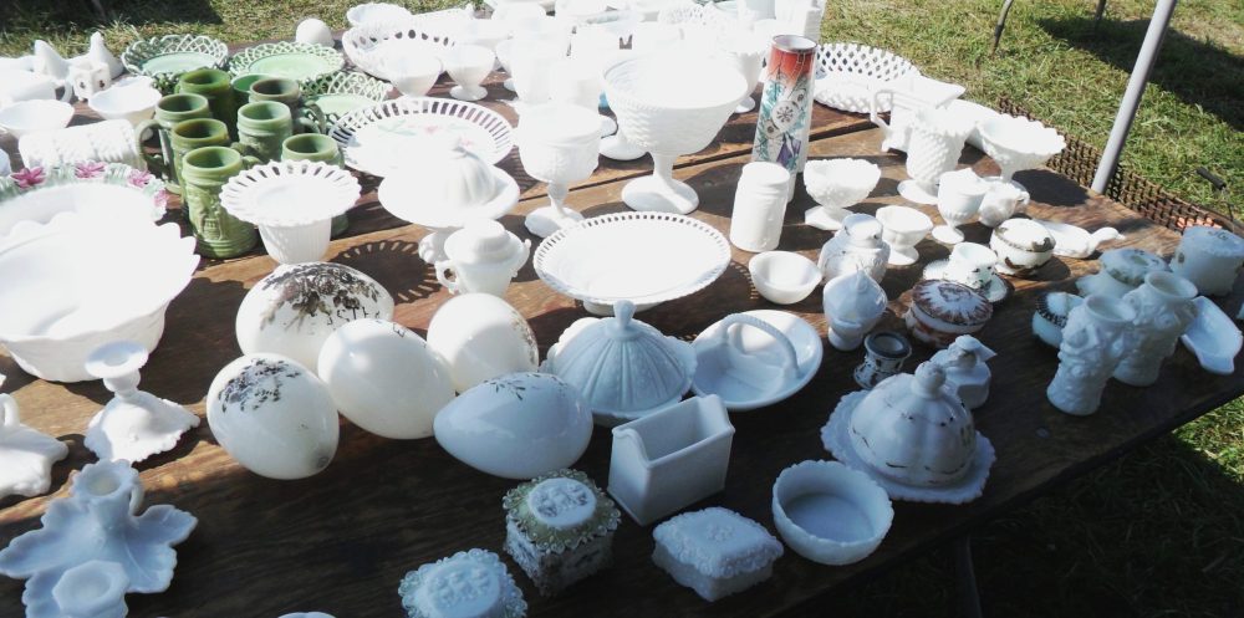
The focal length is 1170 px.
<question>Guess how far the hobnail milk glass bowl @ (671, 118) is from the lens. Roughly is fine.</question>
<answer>140 centimetres</answer>
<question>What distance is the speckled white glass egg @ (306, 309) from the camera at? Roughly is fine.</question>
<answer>113 centimetres</answer>
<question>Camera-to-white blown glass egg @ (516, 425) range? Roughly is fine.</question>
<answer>104 centimetres</answer>
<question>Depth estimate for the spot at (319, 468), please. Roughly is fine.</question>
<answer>106 centimetres</answer>
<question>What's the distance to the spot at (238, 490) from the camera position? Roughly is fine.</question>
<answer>107 centimetres</answer>
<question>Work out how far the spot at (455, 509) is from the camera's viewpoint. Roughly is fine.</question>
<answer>106 centimetres</answer>
